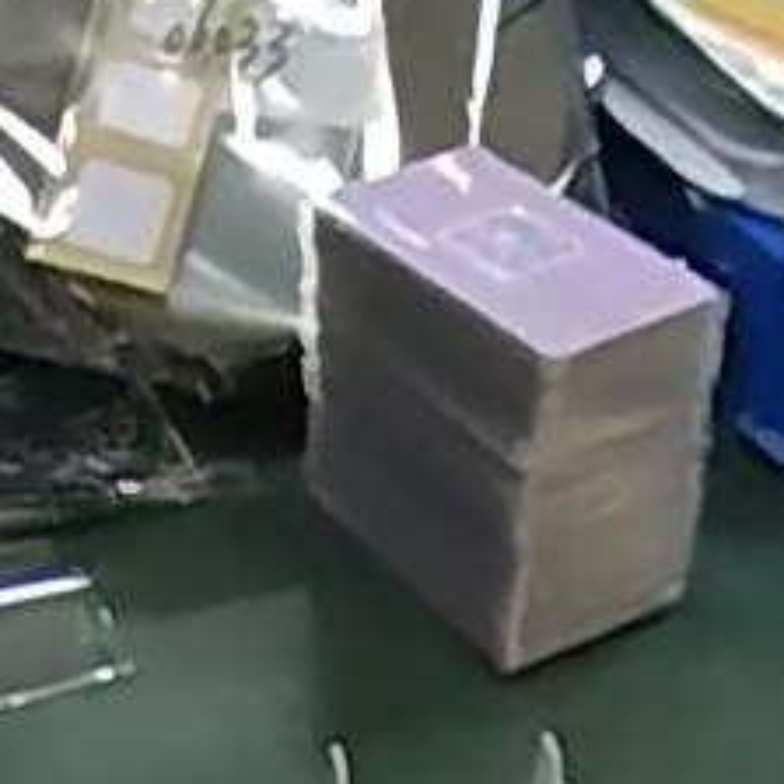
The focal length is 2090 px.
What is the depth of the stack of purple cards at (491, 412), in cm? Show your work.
Endpoints: (508, 163), (508, 675)
Physical span ≈ 12.6 cm
Span in the image = 675 − 163 = 512 px
Depth = focal length × physical span / span in the image = 2090 × 12.6 / 512 = 51.4 cm
